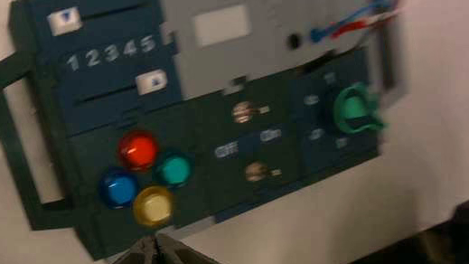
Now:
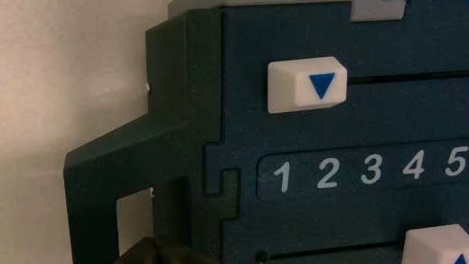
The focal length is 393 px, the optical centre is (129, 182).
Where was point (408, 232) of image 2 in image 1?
[136, 77]
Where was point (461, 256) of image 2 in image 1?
[154, 78]
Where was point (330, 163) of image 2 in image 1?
[90, 53]
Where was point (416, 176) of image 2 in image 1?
[131, 54]
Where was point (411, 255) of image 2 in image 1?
[140, 87]
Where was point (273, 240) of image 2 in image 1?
[79, 92]
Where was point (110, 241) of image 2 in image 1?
[6, 106]
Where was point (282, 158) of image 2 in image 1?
[69, 55]
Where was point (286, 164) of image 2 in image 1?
[72, 57]
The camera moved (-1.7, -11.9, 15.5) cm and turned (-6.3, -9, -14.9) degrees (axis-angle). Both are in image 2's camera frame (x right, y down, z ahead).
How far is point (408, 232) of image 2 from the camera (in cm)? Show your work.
In image 1: (136, 77)
Lens distortion: small
Corrected for the turn = (136, 77) rotated by (6.3, 9, 14.9) degrees = (234, 41)
Parallax in y = 41 − 232 = -191 px
Pixels from centre = 41 − 182 = -141 px
Depth = (focal length × move down − pixels from centre × move ahead) / parallax = (393 × (-11.9) − (-141) × 15.5) / (-191) = (-4676.7 − (-2185.5)) / (-191) = -2491.2 / (-191) = 13.0 cm
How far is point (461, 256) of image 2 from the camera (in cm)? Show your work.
In image 1: (154, 78)
Lens distortion: too large to triangulate
Depth by eye ≈ 12.1 cm
